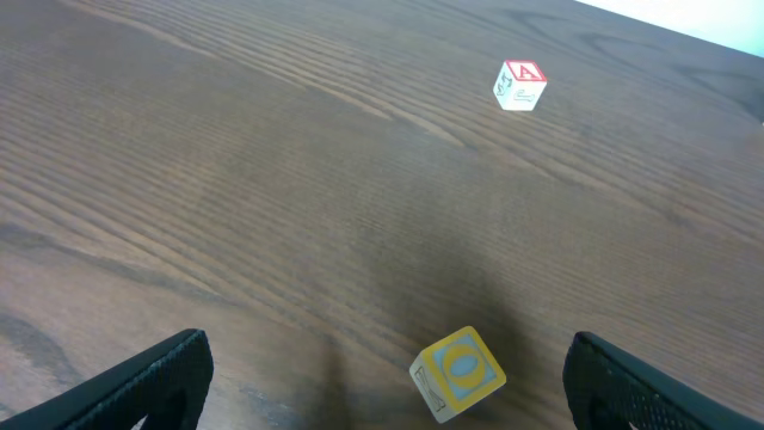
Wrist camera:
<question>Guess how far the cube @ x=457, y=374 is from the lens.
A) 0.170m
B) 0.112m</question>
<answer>A) 0.170m</answer>
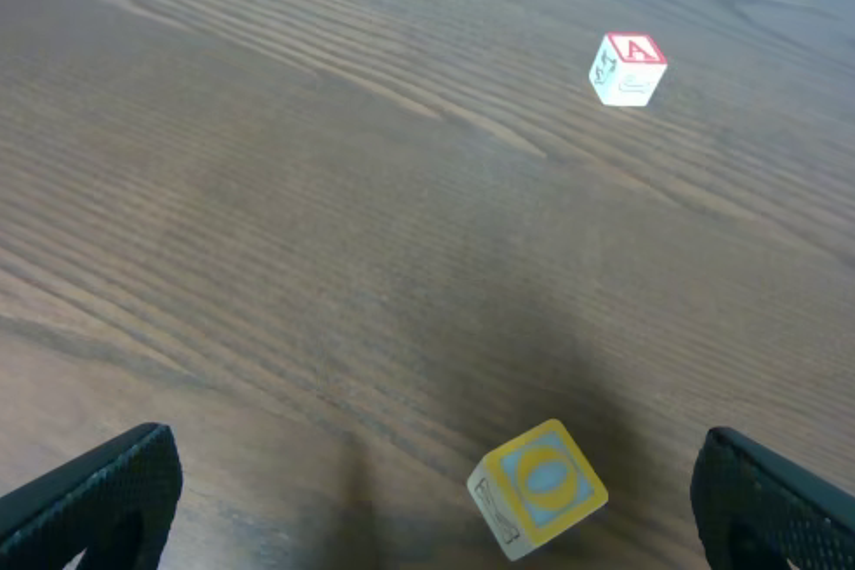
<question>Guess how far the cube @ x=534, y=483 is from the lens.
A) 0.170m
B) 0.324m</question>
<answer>A) 0.170m</answer>
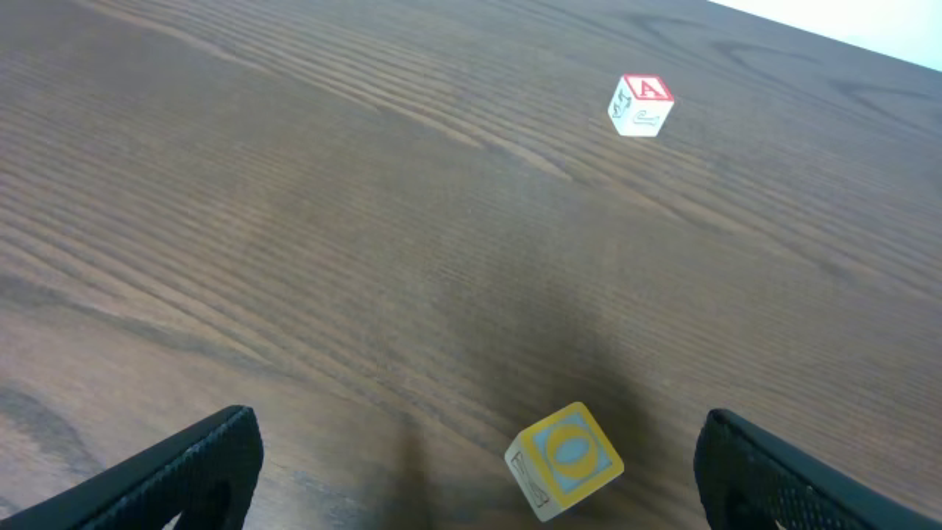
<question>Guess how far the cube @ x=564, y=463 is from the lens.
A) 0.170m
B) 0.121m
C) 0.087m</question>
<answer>A) 0.170m</answer>
